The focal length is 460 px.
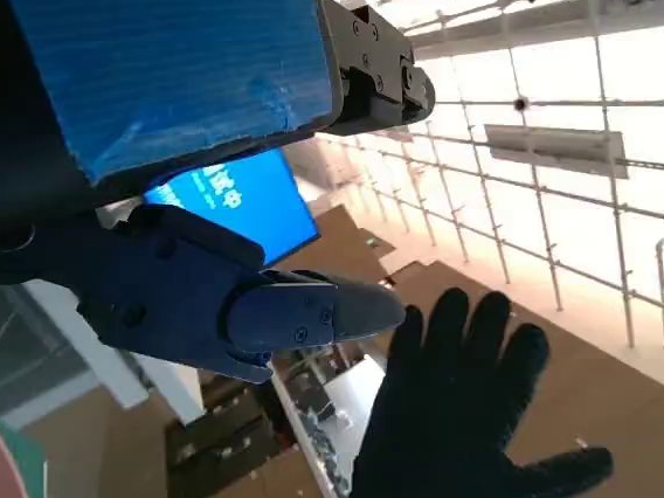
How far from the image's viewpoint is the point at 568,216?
131.24 inches

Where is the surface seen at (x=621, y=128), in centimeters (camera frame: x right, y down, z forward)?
(172.0, -72.0, 266.0)

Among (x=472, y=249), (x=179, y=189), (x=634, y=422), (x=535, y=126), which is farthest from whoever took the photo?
(x=472, y=249)

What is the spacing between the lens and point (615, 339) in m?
2.882

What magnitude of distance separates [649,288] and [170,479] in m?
3.172

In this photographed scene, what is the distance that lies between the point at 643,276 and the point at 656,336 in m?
0.399

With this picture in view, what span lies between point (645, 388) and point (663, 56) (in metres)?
1.720

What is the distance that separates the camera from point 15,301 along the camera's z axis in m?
1.189

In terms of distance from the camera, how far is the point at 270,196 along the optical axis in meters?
1.220

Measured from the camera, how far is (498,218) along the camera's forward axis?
398.9 centimetres

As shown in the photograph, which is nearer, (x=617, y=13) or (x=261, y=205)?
(x=261, y=205)

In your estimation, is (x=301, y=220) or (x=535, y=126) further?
(x=535, y=126)

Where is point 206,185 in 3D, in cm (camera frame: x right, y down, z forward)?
(-30.7, -15.6, 112.9)

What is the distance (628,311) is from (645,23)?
1.749 metres

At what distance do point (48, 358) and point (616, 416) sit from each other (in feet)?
8.041

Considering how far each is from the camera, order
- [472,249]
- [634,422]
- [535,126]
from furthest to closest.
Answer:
[472,249] > [535,126] > [634,422]

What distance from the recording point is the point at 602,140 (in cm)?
275.3

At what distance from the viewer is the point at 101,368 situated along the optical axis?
0.941 metres

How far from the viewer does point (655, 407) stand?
2.208m

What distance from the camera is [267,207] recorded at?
1.221 m

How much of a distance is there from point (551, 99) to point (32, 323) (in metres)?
3.042

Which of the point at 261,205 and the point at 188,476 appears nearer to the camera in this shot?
the point at 261,205

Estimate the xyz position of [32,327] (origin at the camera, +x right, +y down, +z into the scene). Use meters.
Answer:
(-0.791, 0.208, 1.218)
